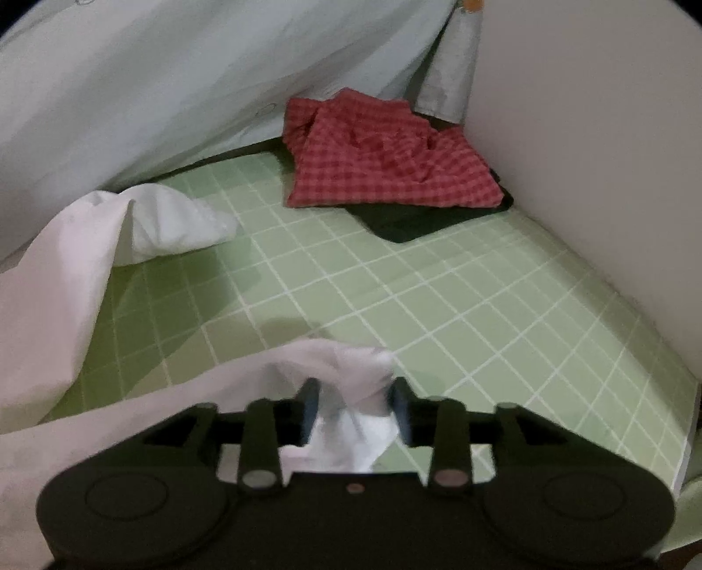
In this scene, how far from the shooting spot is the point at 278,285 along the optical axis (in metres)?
0.241

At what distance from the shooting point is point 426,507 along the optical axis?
0.159ft

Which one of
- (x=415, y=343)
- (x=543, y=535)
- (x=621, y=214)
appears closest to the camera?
(x=543, y=535)

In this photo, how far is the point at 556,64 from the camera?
0.803 ft

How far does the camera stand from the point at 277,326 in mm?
215

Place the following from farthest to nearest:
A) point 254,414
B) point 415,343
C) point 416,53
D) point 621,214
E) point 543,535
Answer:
point 416,53
point 621,214
point 415,343
point 254,414
point 543,535

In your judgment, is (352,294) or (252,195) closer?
(352,294)

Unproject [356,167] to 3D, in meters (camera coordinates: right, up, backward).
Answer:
(-0.003, 0.133, -0.298)

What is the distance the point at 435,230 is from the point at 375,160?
9.7cm

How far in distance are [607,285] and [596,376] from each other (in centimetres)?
15.6

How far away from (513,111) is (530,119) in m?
0.026

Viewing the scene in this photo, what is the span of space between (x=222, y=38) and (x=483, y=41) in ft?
1.056

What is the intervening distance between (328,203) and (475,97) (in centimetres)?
27.0

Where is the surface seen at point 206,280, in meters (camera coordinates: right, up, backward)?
(-0.120, 0.019, -0.236)

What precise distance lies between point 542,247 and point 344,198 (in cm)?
23.0

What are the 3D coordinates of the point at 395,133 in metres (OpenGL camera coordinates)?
(0.040, 0.194, -0.332)

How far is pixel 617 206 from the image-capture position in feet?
0.867

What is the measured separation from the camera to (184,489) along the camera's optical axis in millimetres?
47

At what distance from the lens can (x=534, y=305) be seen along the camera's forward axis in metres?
0.261

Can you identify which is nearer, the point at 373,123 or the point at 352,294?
the point at 352,294

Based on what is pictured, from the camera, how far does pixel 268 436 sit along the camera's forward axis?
0.236 feet

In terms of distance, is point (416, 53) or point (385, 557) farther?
point (416, 53)

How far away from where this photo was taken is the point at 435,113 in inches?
15.08
